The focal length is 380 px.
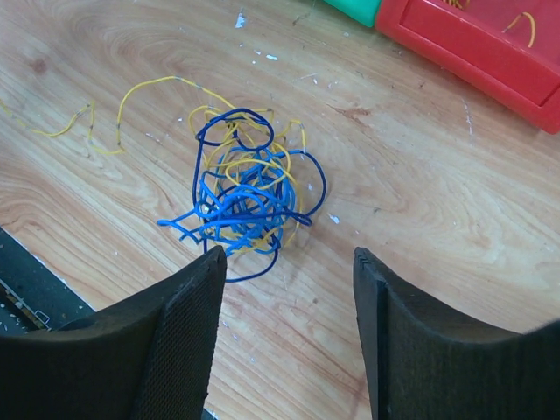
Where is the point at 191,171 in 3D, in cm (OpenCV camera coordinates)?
(-6.0, -2.7, 26.3)

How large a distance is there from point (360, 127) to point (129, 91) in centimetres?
17.7

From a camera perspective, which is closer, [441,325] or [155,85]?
[441,325]

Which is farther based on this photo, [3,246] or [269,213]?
[3,246]

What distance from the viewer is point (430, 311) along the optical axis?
0.269 feet

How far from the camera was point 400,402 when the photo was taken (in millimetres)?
77

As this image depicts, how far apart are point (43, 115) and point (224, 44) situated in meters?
0.155

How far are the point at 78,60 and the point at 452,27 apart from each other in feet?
0.919

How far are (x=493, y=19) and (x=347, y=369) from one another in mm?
232

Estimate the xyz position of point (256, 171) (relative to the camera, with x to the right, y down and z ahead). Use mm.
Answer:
(-14, -24, 239)

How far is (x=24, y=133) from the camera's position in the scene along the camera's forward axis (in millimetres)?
307

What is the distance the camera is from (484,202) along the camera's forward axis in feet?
0.690

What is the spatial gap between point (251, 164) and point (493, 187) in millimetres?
149

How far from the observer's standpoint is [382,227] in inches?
8.75

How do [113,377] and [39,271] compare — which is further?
[39,271]

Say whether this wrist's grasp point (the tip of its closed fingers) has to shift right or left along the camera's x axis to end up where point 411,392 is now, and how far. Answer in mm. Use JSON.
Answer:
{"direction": "right", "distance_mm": 20}

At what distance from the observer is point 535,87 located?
181mm

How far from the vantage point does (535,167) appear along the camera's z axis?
8.16 inches

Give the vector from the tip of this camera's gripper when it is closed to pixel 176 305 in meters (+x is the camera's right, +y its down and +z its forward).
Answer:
(-0.029, 0.005, -0.056)

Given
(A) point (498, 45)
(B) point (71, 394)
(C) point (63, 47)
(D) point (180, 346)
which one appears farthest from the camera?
(C) point (63, 47)

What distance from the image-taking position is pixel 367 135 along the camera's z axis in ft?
0.776

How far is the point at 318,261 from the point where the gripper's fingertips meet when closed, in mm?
82

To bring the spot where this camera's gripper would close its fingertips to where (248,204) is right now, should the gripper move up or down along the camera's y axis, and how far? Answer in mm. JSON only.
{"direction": "up", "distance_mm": 22}

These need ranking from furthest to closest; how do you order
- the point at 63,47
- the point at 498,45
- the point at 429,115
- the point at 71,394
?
the point at 63,47, the point at 429,115, the point at 498,45, the point at 71,394

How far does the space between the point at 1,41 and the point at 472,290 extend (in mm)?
415

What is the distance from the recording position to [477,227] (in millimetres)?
208

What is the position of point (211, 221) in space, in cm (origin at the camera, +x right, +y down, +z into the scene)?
(-3.8, 0.6, 21.2)
